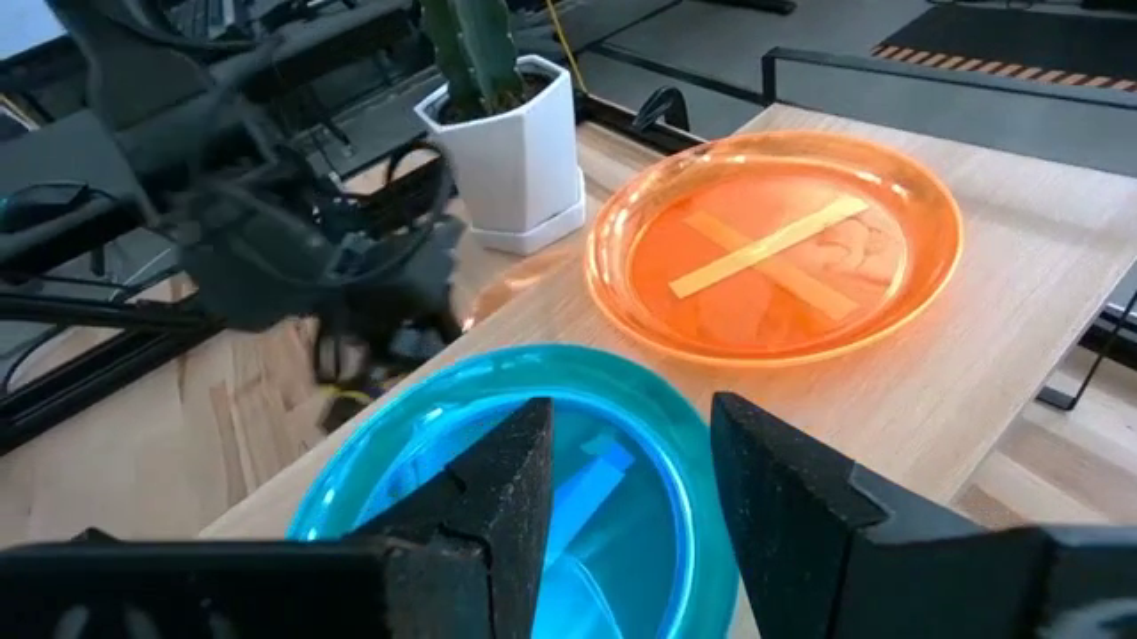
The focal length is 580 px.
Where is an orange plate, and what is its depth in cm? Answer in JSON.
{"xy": [775, 245], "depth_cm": 26.0}
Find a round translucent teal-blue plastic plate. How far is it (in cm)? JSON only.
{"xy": [642, 574], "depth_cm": 16.5}
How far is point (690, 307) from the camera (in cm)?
24.9
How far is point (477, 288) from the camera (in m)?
0.56
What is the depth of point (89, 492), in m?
0.49
